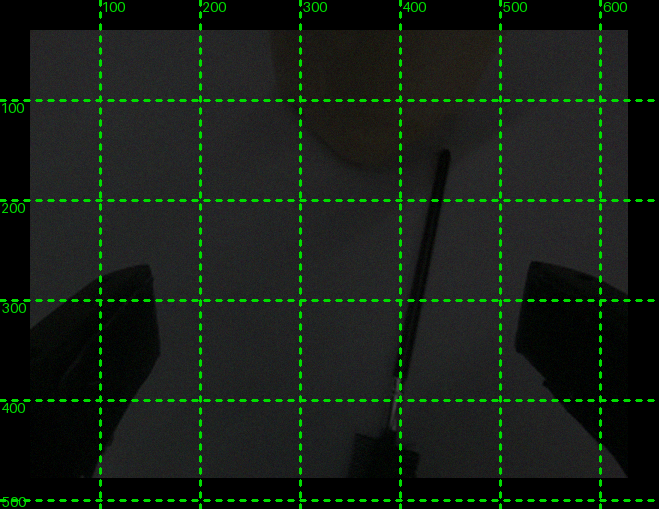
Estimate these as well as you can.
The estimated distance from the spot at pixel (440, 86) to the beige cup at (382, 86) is 3 cm.
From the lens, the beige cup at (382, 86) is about 15 cm away.
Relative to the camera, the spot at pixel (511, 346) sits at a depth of 18 cm.
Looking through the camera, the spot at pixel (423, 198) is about 20 cm away.
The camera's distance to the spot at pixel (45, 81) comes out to 21 cm.
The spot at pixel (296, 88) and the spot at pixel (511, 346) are 15 cm apart.
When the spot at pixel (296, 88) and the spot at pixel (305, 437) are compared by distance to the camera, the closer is the spot at pixel (305, 437).
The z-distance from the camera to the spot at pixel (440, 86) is 17 cm.
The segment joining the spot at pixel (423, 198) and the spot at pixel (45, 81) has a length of 21 cm.
